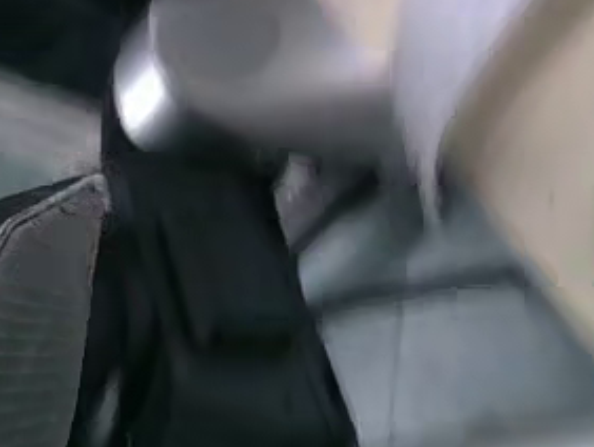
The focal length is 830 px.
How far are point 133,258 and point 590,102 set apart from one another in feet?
0.67

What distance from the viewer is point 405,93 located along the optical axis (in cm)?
15.7

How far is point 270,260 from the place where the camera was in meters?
0.35

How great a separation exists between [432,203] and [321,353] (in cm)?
17.8

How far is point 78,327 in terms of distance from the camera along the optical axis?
9.5cm

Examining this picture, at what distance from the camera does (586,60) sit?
0.13m

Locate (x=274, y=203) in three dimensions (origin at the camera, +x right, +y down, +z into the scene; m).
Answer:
(-0.010, -0.010, 0.386)

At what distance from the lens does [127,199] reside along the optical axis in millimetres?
328

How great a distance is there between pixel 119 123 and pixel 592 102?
295 mm

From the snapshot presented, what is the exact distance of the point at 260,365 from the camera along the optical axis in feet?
1.01

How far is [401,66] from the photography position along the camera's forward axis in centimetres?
15.8

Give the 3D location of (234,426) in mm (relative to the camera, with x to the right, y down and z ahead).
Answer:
(-21, 69, 297)

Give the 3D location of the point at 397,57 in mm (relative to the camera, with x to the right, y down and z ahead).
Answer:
(20, -32, 160)

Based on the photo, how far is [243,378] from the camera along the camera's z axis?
302 mm

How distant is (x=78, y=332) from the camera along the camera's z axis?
9.5cm
